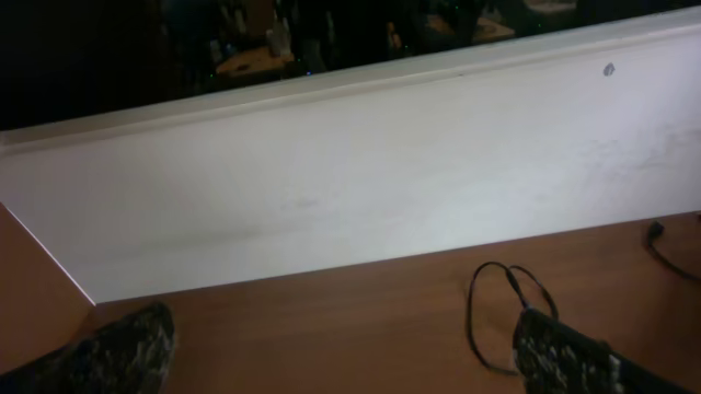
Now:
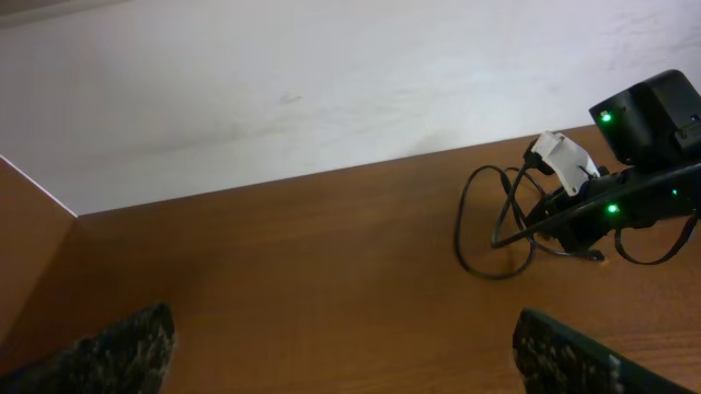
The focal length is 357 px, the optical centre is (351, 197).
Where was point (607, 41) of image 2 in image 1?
[584, 159]
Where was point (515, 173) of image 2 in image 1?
[518, 271]
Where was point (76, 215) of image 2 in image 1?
[94, 303]
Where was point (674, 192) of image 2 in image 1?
moved
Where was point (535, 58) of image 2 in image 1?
[523, 172]
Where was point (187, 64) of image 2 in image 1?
[222, 171]
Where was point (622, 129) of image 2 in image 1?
moved
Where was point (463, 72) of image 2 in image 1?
[462, 182]
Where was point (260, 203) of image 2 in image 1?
[272, 296]
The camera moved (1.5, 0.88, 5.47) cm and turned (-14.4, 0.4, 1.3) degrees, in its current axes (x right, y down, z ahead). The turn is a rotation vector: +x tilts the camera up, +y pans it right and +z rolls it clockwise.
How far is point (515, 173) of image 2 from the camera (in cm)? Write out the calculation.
Match in image 1: (518, 271)
Lens distortion: small
With the camera's turn undone = (518, 271) rotated by (14.4, -0.4, -1.3) degrees = (513, 176)
Disparity in y = 176 - 173 = 3 px, too small to triangulate
Depth by eye: about 63.2 cm
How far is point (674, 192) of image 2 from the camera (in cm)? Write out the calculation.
Match in image 1: it moved, so can't triangulate
Depth by eye: about 30.4 cm
